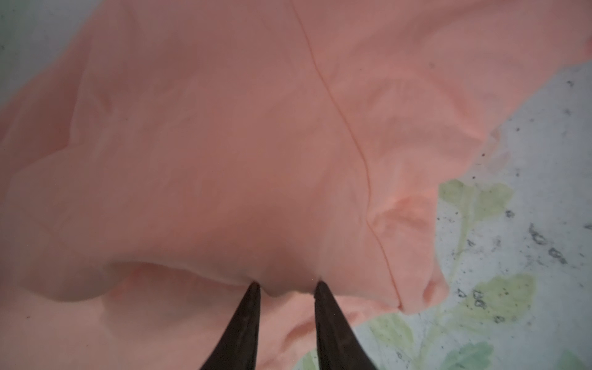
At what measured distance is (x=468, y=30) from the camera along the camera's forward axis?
0.307 ft

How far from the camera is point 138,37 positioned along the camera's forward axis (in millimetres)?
107

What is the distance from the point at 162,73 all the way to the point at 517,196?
21.8cm

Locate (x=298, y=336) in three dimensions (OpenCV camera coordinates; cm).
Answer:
(0.6, 8.9, 12.5)

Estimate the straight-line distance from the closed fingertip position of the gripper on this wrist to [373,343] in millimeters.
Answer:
81

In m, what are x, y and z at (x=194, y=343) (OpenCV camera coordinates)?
(-0.054, 0.089, 0.120)

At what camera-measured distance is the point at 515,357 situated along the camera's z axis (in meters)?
0.13

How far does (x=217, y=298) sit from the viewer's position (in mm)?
115

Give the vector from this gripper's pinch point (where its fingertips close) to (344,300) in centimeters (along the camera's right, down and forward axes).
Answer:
(3.4, 1.6, 2.8)

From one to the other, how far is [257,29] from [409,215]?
0.12 metres

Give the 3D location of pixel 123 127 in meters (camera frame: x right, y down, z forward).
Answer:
(-0.087, -0.025, 0.109)

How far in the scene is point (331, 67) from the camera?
10.0 cm

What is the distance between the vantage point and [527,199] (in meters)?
0.13

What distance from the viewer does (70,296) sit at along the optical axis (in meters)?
0.11

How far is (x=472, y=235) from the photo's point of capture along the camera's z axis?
13.0 centimetres

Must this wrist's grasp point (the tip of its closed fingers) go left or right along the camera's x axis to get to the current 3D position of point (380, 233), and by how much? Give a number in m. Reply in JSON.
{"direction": "right", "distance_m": 0.051}

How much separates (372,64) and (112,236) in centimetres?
15.4

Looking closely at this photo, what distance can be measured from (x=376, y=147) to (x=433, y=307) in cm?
10.7

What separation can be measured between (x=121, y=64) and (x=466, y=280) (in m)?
0.23

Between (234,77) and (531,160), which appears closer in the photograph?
(234,77)

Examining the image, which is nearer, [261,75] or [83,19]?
[261,75]

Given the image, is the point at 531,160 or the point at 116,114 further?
the point at 531,160

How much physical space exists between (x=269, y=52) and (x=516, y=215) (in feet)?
0.57

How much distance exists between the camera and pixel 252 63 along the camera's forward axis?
4.08 inches

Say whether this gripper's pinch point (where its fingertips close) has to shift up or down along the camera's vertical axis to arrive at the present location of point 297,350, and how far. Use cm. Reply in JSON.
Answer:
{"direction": "down", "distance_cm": 4.6}
